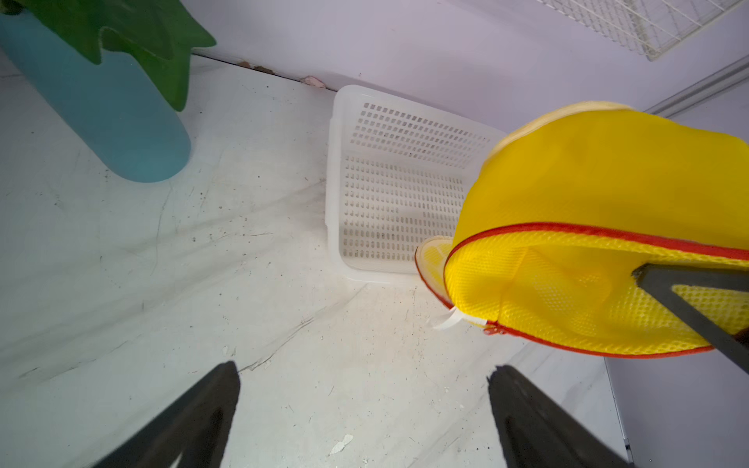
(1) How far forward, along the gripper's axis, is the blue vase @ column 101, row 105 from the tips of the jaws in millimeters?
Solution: 189
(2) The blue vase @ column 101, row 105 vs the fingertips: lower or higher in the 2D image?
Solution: Higher.
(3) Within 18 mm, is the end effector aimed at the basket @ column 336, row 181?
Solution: Nope.
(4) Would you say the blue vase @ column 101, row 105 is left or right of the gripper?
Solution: left
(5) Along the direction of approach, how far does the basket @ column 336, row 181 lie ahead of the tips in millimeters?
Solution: 265
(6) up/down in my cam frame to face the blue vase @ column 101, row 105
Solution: up
